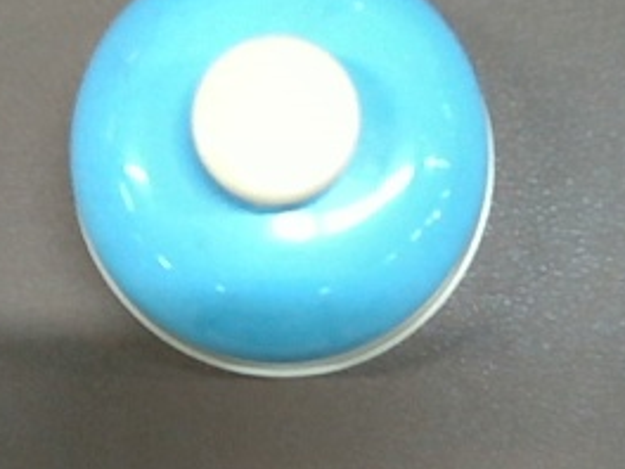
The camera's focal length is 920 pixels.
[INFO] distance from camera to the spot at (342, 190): 0.111 m
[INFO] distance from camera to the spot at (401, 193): 0.114 m
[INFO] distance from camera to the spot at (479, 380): 0.146 m
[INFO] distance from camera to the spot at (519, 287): 0.147 m
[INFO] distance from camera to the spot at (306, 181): 0.108 m
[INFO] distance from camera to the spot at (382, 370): 0.146 m
